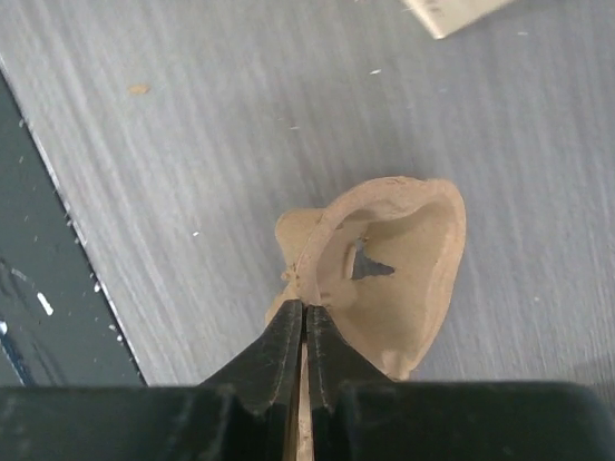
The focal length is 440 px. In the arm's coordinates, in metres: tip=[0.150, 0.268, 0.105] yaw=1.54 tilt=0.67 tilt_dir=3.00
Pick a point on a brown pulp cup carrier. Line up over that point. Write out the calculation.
Brown pulp cup carrier: at (398, 257)
Where the gripper would land: (290, 260)
Gap right in the image ≈ 0.050 m
Gap up in the image ≈ 0.009 m
Image right, in the arm's axes = (cos(yaw), sin(yaw)) = (cos(1.54), sin(1.54)) = (0.031, 1.000)
Image up, in the arm's axes = (-sin(yaw), cos(yaw)) = (-1.000, 0.031)
Move = gap right × image right + gap up × image up = 0.050 × (0.031, 1.000) + 0.009 × (-1.000, 0.031) = (-0.007, 0.050) m
Goal = tip + move = (0.150, 0.268) + (-0.007, 0.050) = (0.143, 0.318) m
Length of the move = √((-0.007)² + 0.050²) = 0.050 m
Lined up to begin with (within 0.02 m)? 0.050 ≥ 0.02, so no
